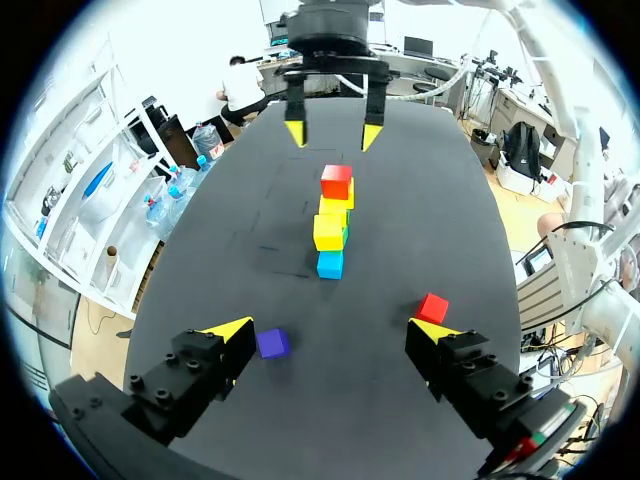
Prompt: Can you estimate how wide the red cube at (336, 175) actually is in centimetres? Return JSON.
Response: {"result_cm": 3.1}

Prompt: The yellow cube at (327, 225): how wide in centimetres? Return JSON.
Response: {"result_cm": 3.1}

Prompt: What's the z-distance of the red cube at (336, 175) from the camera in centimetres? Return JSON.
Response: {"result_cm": 22.4}

